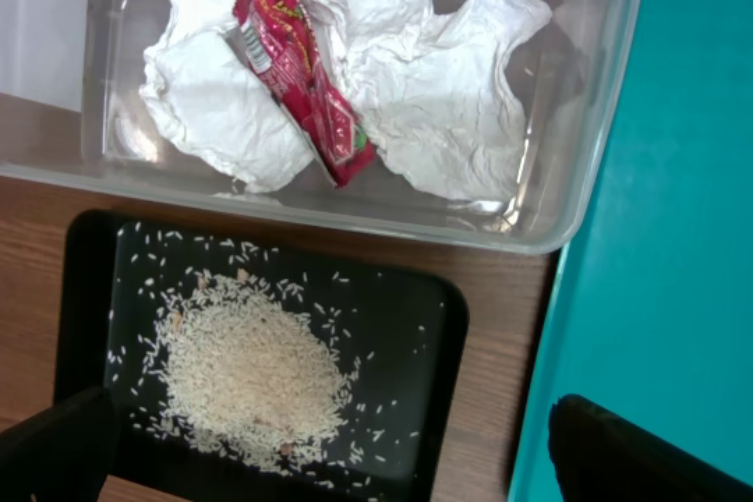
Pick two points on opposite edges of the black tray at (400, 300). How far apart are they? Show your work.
True size ≈ 27.5 cm
Edges: (60, 338), (446, 414)
Size in pixels = sqrt((446 - 60)^2 + (414 - 338)^2) = 393 px
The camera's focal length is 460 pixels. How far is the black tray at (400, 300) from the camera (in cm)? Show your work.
Distance from the camera = focal length * true size / size in pixels = 460 * 27.5 / 393 = 32.2 cm
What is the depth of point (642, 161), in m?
0.263
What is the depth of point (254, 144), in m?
0.294
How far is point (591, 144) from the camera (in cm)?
17.9
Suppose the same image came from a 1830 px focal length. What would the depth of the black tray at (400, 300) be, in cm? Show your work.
Distance from the camera = focal length * true size / size in pixels = 1830 * 27.5 / 393 = 128.1 cm
